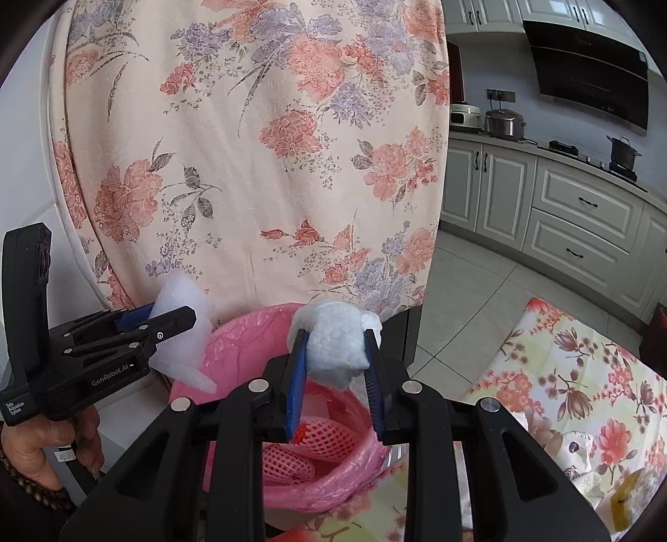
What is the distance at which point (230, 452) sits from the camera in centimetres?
5.0

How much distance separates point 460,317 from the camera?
45.85 inches

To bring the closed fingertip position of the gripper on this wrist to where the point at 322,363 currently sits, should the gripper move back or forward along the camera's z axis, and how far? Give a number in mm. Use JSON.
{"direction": "back", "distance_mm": 21}

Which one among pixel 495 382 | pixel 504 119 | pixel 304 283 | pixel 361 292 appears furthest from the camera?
pixel 504 119

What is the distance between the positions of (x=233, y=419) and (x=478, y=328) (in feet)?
4.166

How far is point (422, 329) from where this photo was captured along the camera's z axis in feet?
3.760

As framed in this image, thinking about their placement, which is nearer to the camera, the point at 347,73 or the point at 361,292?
the point at 347,73

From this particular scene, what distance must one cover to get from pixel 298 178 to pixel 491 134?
5.448 ft

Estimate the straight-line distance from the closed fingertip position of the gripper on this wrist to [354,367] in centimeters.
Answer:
2.5

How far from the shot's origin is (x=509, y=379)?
0.262 metres

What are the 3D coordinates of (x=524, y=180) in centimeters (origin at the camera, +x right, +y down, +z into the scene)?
(114.1, -57.2, 116.4)

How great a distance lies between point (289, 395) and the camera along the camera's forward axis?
0.076m

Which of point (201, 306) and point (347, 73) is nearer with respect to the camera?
point (201, 306)

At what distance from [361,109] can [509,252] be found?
1601mm

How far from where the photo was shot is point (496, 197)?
138.7 cm

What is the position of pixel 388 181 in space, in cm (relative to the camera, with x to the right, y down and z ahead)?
(10.2, -17.8, 45.9)

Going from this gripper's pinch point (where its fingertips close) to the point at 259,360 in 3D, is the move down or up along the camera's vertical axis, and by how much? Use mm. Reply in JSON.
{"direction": "down", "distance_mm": 89}

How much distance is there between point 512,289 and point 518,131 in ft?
3.467

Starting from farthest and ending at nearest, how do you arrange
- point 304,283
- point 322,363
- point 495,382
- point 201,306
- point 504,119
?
point 504,119 > point 304,283 > point 495,382 > point 201,306 > point 322,363

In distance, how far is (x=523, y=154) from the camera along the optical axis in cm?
109.0

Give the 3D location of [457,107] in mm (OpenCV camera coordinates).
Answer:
(901, -1243, 1444)

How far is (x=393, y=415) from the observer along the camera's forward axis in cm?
6.9

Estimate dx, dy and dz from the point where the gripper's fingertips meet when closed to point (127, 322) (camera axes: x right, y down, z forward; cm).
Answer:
(-17.5, 0.3, 3.2)

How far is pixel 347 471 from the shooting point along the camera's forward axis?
0.155 metres

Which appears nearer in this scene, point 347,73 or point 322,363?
point 322,363

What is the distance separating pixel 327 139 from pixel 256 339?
30.4 cm

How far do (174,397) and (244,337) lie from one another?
0.130 meters
